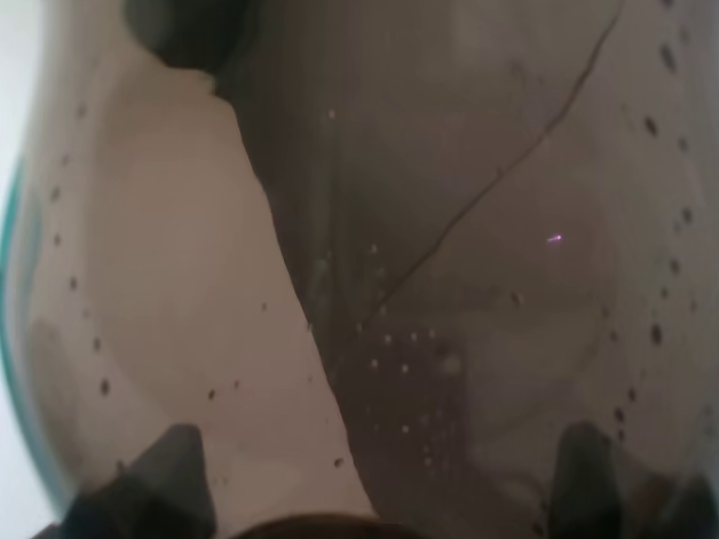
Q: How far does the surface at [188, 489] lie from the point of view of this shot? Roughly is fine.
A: Somewhere near 4 inches.
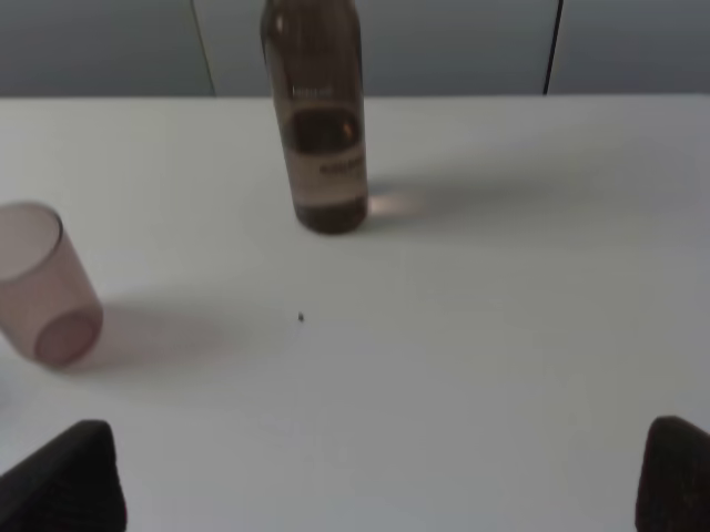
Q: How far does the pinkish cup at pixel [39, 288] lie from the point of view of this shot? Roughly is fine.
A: Somewhere near 16 inches.
